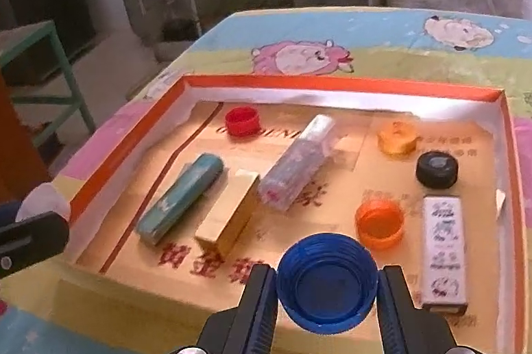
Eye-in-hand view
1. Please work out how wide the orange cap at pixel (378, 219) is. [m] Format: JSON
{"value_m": 0.029}
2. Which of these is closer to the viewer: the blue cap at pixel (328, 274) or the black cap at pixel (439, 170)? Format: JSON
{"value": "blue cap"}
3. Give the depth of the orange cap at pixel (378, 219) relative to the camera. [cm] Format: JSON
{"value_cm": 25.5}
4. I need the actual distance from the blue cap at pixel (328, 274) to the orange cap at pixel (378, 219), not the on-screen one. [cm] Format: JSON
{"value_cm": 13.5}
